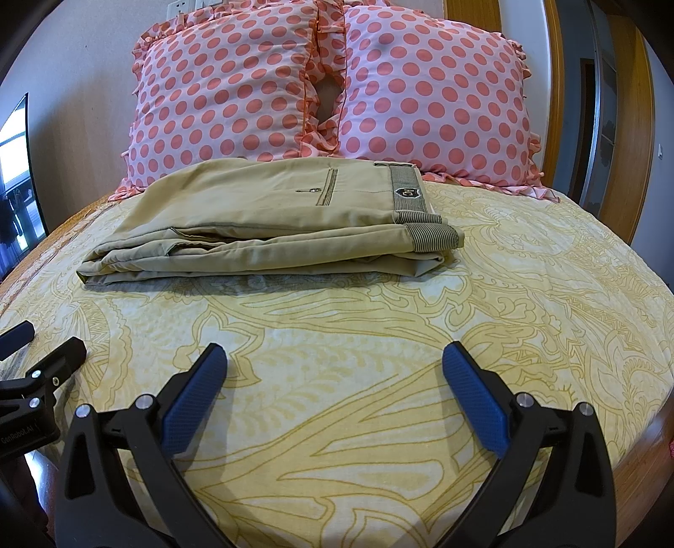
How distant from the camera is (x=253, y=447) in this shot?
0.261 feet

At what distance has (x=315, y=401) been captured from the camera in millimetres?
98

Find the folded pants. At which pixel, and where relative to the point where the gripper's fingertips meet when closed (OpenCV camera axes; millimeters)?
(270, 224), offset (-42, -69, 26)

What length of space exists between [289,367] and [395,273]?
0.09 meters

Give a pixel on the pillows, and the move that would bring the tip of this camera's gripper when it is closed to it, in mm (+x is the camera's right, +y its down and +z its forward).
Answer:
(430, 93), offset (147, -327, 188)

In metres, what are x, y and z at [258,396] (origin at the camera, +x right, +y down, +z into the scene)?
(-0.034, 0.051, 0.099)

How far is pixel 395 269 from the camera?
0.16 m

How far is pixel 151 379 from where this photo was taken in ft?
0.32

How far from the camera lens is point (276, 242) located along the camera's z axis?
0.14 m

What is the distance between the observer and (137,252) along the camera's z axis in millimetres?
144

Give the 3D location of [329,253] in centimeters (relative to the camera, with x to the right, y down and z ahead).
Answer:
(-0.4, -1.3, 14.6)

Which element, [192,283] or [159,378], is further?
[192,283]

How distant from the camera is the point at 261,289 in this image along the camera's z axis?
0.16 m

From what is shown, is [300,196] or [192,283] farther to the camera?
[300,196]

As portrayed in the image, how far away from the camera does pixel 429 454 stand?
7.7 centimetres

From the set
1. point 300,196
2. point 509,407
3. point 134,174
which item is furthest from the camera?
point 134,174

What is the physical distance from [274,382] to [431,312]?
0.292ft

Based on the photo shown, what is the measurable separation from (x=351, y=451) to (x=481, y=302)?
0.356 feet

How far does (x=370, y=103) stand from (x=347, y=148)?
0.297ft

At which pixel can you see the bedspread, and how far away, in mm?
[379, 316], 136 mm
